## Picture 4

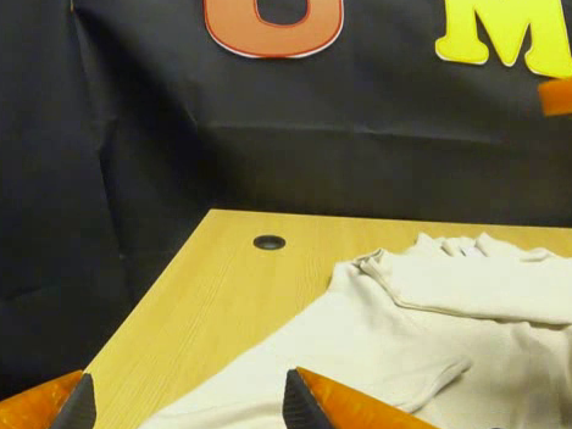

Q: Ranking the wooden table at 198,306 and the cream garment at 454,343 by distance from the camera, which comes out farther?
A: The wooden table
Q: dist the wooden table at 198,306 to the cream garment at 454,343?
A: About 0.296 metres
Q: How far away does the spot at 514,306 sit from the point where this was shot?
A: About 0.427 metres
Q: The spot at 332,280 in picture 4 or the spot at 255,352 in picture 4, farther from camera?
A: The spot at 332,280 in picture 4
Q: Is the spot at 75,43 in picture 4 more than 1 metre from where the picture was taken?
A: No
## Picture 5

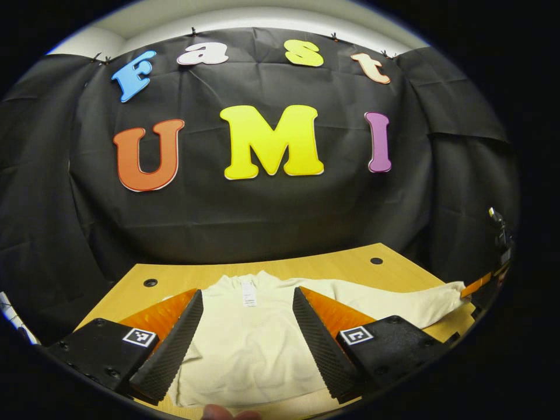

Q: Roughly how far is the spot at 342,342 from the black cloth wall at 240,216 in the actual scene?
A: About 0.627 metres
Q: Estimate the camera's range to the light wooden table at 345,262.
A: About 0.666 metres
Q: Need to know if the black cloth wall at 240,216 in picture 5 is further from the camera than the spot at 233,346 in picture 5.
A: Yes
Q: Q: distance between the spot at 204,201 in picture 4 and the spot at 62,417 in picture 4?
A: About 0.754 metres
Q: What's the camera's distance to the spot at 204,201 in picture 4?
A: About 0.828 metres
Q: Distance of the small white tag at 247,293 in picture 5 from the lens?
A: About 0.478 metres
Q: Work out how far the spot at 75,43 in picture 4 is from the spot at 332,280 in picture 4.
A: About 0.695 metres
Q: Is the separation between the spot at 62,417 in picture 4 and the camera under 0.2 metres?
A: Yes
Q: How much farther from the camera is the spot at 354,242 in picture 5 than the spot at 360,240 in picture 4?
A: 0.123 metres
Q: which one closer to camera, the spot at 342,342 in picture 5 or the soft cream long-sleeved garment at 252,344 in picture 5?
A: The spot at 342,342 in picture 5
